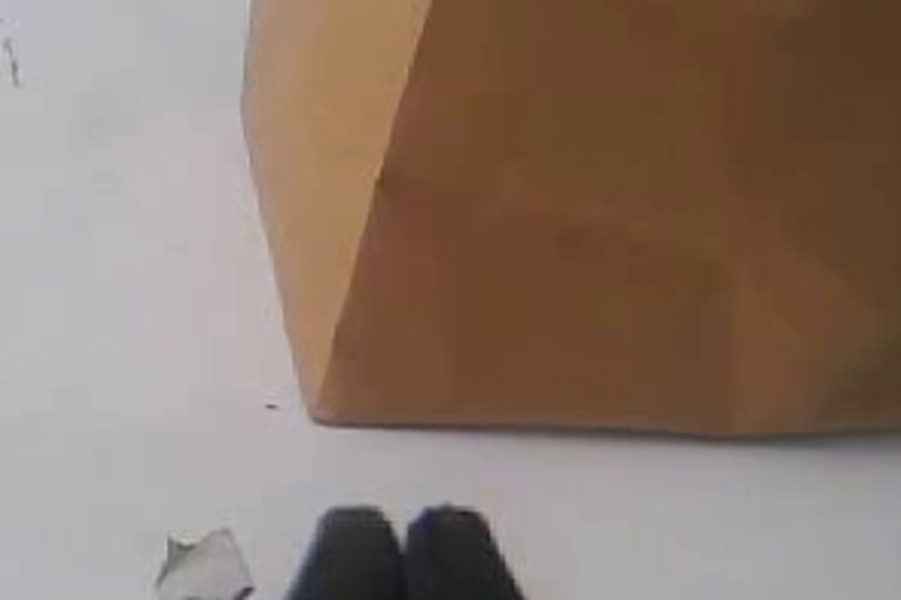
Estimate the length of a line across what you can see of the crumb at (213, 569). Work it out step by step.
Actual size ~ 1.9 cm
Endpoints: (156, 582), (245, 563)
Size in the image = sqrt((245 - 156)**2 + (582 - 563)**2) = 91 px
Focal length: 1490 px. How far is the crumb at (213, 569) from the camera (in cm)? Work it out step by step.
Depth = focal length * actual size / size in the image = 1490 * 1.9 / 91 = 31.1 cm
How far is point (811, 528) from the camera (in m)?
0.357
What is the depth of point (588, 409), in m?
0.362
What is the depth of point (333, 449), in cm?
34.9
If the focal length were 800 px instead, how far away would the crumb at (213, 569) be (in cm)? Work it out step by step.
Depth = focal length * actual size / size in the image = 800 * 1.9 / 91 = 16.7 cm
